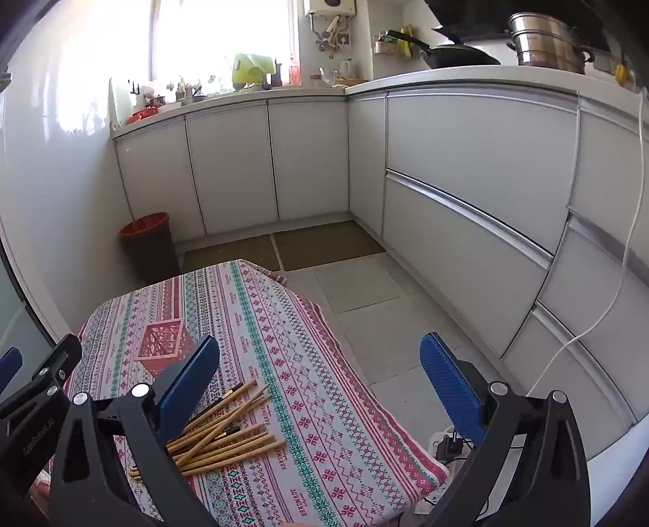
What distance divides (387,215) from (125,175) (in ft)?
4.241

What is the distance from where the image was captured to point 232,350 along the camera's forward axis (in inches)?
16.06

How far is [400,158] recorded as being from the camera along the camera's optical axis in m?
0.809

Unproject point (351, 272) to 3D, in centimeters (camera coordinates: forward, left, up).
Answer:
(105.2, -13.3, -1.8)

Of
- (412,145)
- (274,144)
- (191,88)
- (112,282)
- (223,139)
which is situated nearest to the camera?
(412,145)

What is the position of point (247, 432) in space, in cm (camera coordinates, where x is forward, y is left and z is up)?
(27.7, 10.0, -22.5)

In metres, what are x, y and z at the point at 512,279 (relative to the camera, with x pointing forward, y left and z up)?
(0.459, -0.449, -0.026)

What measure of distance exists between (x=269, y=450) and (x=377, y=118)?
3.533 feet

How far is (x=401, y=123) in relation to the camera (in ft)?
2.401

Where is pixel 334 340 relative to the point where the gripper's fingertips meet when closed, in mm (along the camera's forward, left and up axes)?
(322, -24, -99)

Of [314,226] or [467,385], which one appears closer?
[467,385]

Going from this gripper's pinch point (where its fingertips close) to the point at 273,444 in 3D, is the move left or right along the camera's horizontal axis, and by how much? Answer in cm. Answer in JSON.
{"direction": "left", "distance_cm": 6.2}

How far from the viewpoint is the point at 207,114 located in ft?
3.002

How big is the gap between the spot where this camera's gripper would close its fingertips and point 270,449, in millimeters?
247

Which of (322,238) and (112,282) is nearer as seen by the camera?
(112,282)

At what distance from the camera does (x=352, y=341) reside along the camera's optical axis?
742 mm

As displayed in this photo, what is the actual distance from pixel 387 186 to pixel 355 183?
330 mm

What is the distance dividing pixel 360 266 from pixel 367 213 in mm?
287

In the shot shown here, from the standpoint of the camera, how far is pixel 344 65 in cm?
126.3

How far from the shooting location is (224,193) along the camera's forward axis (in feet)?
3.779

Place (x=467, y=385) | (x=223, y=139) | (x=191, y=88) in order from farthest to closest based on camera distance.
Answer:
(x=191, y=88) > (x=223, y=139) > (x=467, y=385)

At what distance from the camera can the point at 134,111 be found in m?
0.944

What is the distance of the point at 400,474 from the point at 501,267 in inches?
19.81

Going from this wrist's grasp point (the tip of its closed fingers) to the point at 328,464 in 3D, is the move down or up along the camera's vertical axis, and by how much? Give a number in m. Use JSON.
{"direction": "down", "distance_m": 0.210}

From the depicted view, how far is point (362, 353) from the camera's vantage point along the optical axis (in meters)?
0.701

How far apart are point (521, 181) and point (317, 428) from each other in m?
0.593
